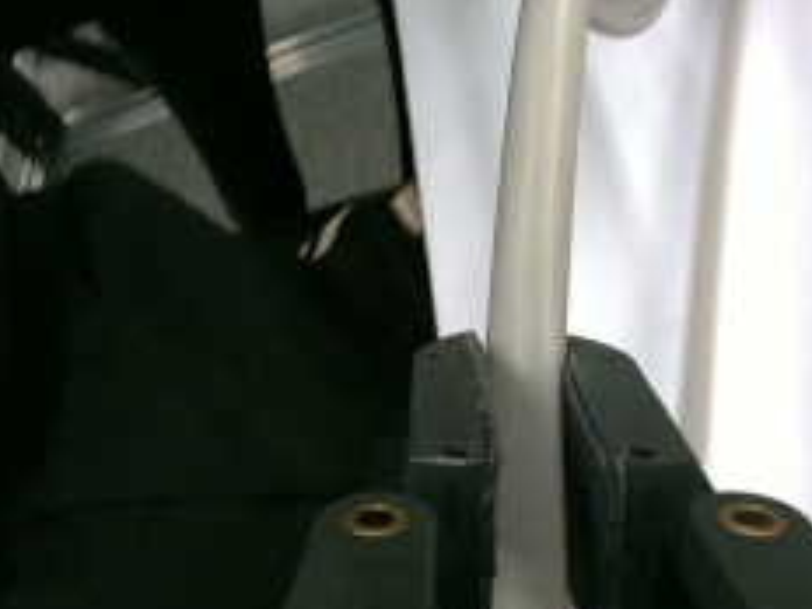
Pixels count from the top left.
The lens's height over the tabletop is 205 mm.
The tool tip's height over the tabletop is 105 mm.
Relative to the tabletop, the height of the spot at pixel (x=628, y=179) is 0 mm.
